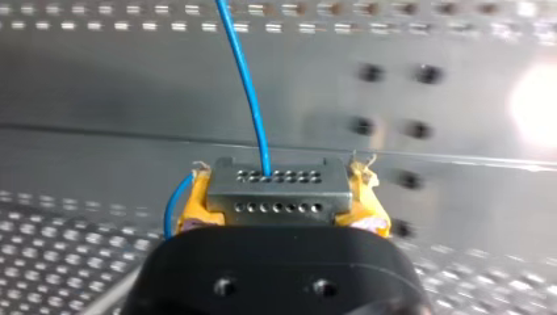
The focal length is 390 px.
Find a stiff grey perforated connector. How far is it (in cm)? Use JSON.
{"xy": [298, 196], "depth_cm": 12.0}
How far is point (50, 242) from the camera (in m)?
0.325
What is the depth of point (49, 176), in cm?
31.1
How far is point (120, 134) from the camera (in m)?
0.289
